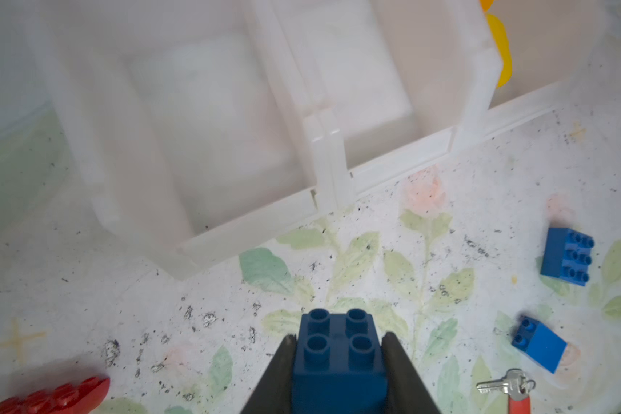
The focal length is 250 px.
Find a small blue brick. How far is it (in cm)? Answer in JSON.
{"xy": [536, 340], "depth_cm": 23.0}
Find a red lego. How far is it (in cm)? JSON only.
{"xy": [68, 402], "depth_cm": 15.6}
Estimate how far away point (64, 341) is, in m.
0.178
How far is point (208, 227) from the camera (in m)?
0.197
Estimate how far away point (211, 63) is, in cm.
20.5
